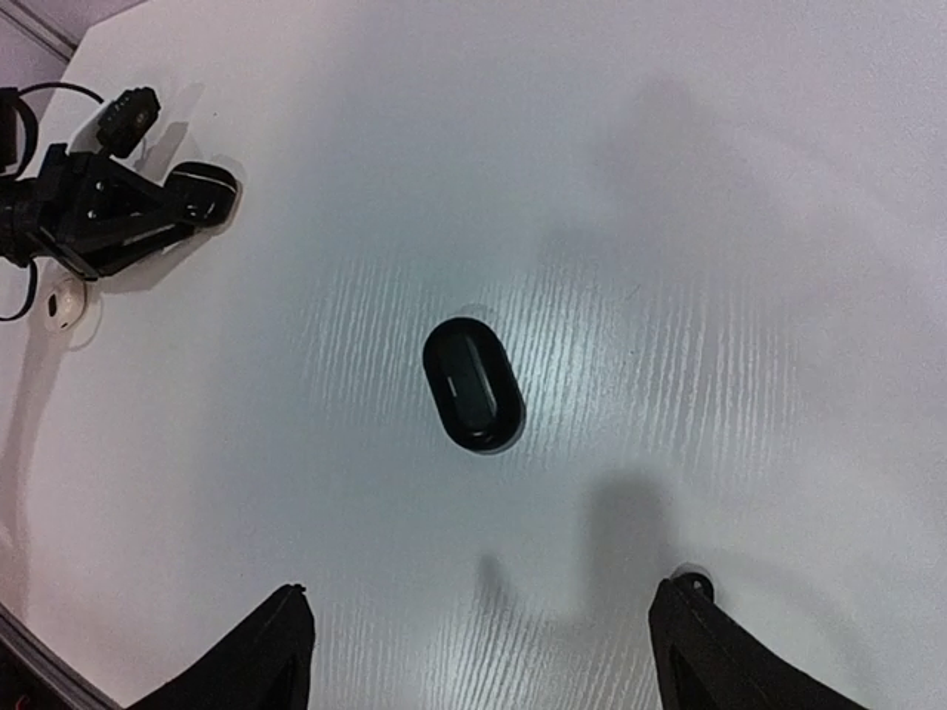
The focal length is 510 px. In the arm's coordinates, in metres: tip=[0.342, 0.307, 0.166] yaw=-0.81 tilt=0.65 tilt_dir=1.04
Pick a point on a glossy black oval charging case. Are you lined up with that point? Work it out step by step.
Glossy black oval charging case: at (468, 370)
Spot straight below the gripper: (545, 515)
Gap right in the picture ≈ -0.032 m
Gap up in the picture ≈ 0.072 m
Picture right, in the arm's axes = (cos(yaw), sin(yaw)) = (cos(-0.81), sin(-0.81)) = (0.689, -0.724)
Picture up, in the arm's axes = (-sin(yaw), cos(yaw)) = (0.724, 0.689)
Move = gap right × picture right + gap up × picture up = -0.032 × (0.689, -0.724) + 0.072 × (0.724, 0.689) = (0.030, 0.073) m
Target = tip + move = (0.342, 0.307) + (0.030, 0.073) = (0.372, 0.380) m
Length of the move = √(0.030² + 0.073²) = 0.079 m
Lined up (within 0.02 m)? 0.079 ≥ 0.02, so no
